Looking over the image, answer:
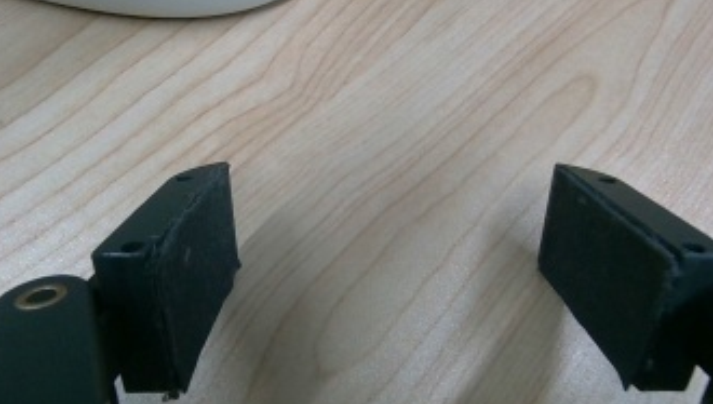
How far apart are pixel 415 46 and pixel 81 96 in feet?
0.299

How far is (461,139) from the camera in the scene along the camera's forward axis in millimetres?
118

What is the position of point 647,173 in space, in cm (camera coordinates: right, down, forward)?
(7.1, -0.7, 11.4)

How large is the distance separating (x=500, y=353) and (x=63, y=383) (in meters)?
0.077

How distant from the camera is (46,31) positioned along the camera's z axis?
135 mm

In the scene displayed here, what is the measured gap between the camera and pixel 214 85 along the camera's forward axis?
126mm

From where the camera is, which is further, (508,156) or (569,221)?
(508,156)

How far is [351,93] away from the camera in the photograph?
125 mm

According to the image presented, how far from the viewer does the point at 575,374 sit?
9.3cm

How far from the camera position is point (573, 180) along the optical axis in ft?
0.268

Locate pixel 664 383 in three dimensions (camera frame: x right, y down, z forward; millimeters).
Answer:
(44, 26, 66)

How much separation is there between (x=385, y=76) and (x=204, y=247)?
0.236 ft

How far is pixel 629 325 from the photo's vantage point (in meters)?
0.067

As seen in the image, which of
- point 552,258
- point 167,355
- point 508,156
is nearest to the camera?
point 167,355

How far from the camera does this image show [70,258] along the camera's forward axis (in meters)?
0.104

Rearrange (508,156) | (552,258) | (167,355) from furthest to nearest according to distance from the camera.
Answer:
(508,156) > (552,258) > (167,355)

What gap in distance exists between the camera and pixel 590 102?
124 millimetres

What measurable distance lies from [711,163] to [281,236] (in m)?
0.107

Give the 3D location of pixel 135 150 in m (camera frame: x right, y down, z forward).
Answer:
(-0.055, -0.013, 0.117)

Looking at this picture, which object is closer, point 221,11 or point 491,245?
point 491,245

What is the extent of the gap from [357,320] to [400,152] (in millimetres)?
43

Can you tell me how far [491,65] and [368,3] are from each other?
0.041 metres
